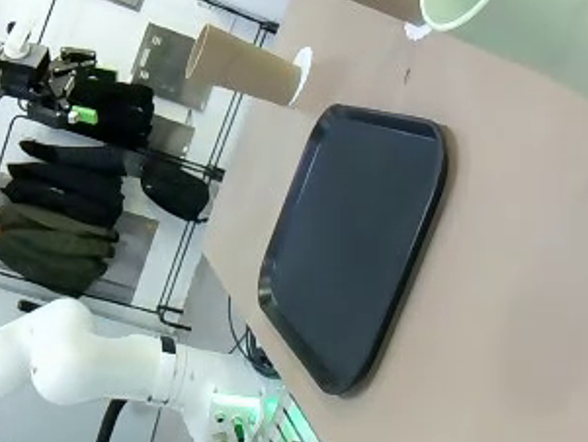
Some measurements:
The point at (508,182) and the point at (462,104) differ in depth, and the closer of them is the point at (508,182).
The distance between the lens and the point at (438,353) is 51.9cm.
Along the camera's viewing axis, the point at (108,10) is 413.6cm out.
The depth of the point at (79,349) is 102.9cm.
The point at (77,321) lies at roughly 105.0cm from the camera.
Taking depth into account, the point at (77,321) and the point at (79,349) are 4.5cm apart.
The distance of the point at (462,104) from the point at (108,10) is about 394.5cm.
